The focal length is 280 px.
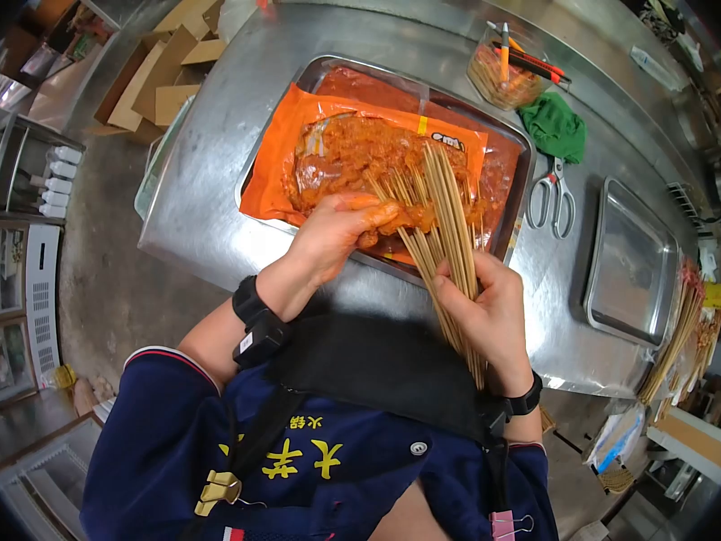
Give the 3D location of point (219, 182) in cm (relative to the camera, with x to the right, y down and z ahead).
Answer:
(-22.5, -14.0, 38.8)

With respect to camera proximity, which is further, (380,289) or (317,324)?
(380,289)

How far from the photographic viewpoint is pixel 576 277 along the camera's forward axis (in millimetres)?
393

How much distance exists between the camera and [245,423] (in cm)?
16.2

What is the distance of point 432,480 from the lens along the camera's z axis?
0.442 feet

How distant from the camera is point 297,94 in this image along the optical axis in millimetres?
348

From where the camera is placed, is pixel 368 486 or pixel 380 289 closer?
pixel 368 486

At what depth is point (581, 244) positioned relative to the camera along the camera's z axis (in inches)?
15.53

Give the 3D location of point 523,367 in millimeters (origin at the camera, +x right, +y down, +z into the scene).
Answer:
(155, 92, 220)

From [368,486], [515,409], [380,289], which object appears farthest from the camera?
[380,289]

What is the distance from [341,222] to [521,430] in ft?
1.036

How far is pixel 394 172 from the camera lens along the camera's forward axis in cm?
34.8

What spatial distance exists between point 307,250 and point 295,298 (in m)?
0.054

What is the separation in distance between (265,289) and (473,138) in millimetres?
337

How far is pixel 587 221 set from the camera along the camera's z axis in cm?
39.3

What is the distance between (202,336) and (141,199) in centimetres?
63.2

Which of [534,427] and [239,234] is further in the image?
[239,234]

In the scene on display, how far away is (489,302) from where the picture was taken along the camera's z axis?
22.0 centimetres

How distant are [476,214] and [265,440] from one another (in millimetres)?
323

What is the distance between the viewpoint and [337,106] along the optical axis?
13.81 inches

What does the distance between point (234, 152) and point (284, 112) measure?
4.24 inches

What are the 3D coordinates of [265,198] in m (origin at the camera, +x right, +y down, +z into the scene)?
(-0.126, -0.095, 0.346)

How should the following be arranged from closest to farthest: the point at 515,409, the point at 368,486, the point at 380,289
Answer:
the point at 368,486 < the point at 515,409 < the point at 380,289
